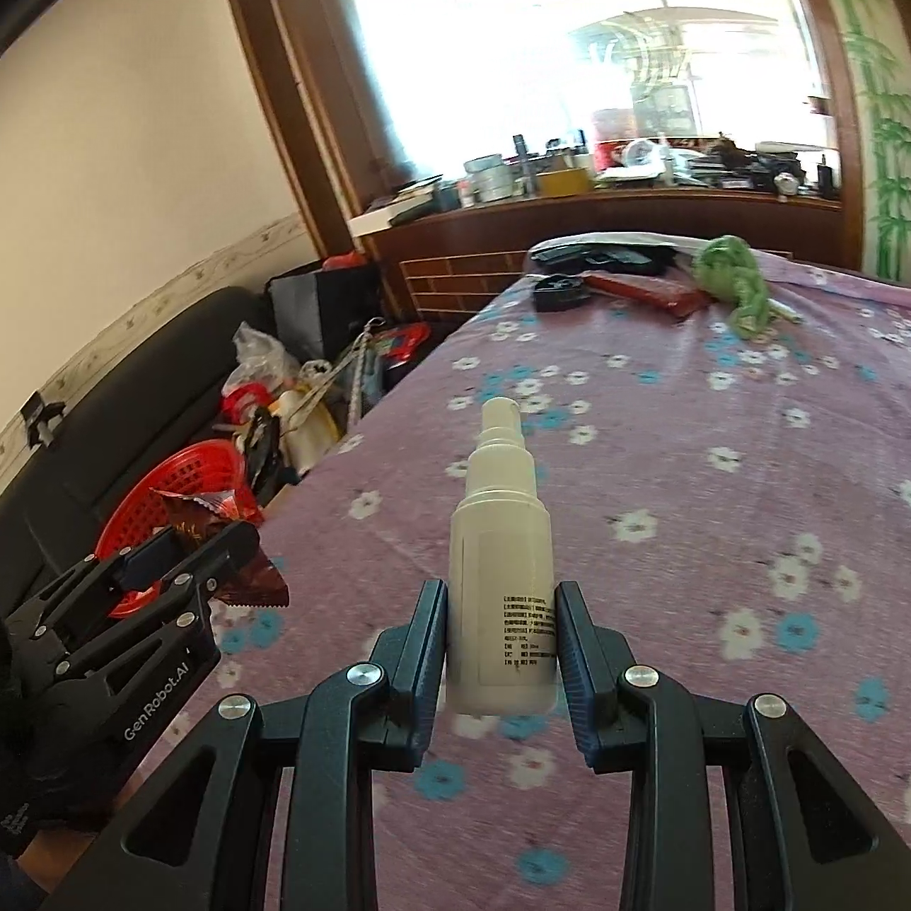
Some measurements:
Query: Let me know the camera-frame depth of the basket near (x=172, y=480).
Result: 14.9 in
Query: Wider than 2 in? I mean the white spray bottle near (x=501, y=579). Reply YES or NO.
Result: NO
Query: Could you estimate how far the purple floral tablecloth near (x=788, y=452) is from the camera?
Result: 9.4 in
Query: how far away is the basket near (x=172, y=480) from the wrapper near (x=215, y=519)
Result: 12.4 in
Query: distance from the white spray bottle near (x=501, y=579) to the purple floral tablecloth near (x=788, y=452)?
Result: 9.3 in
